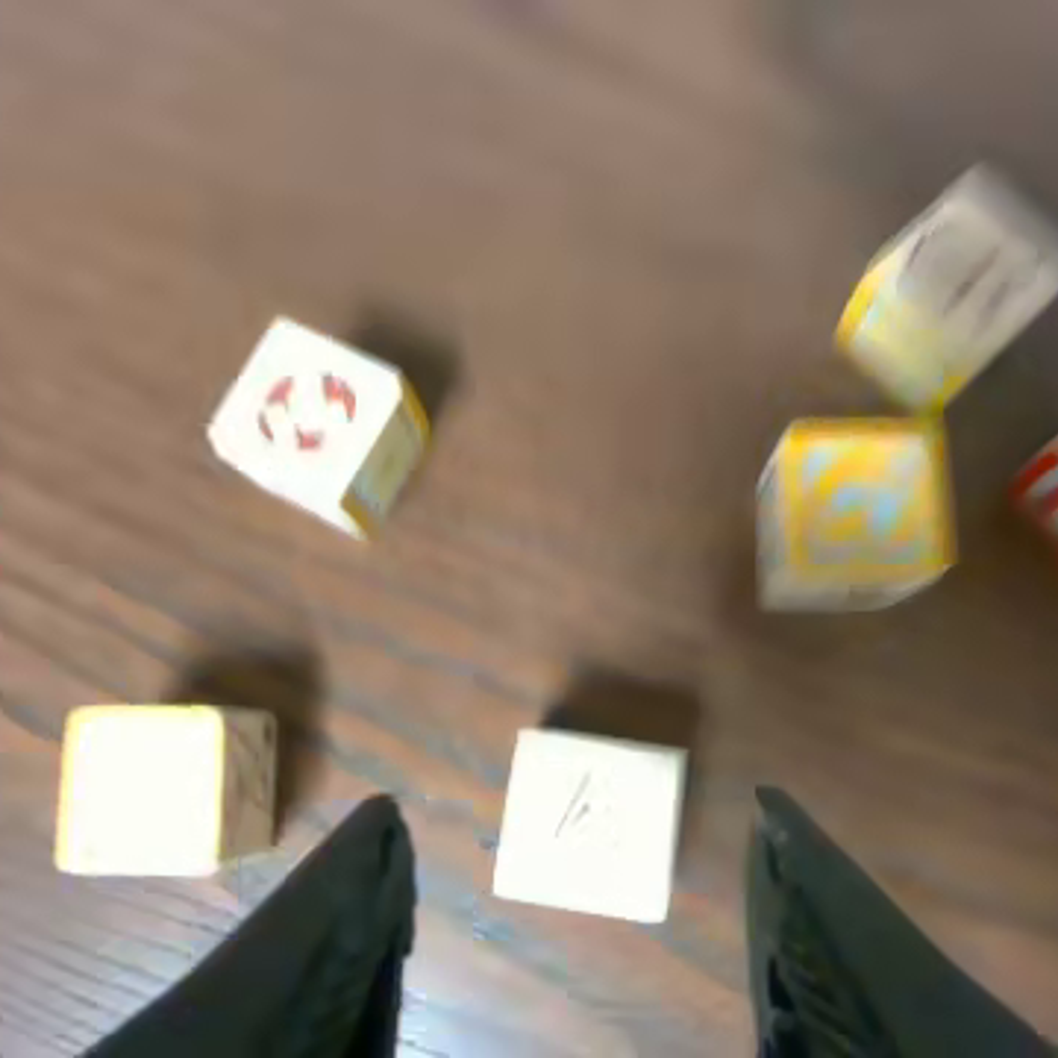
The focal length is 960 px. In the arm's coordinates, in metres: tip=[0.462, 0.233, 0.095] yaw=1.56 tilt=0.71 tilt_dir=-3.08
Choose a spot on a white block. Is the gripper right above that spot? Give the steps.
White block: at (595, 794)
Spot straight below the gripper: (586, 842)
Gap right in the image ≈ 0.002 m
Gap up in the image ≈ 0.008 m
Image right, in the arm's axes = (cos(yaw), sin(yaw)) = (cos(1.56), sin(1.56)) = (0.011, 1.000)
Image up, in the arm's axes = (-sin(yaw), cos(yaw)) = (-1.000, 0.011)
Move = gap right × image right + gap up × image up = 0.002 × (0.011, 1.000) + 0.008 × (-1.000, 0.011) = (-0.008, 0.002) m
Goal = tip + move = (0.462, 0.233) + (-0.008, 0.002) = (0.454, 0.235) m
Length of the move = √((-0.008)² + 0.002²) = 0.008 m
Lined up (within 0.02 m)? 0.008 < 0.02, so yes
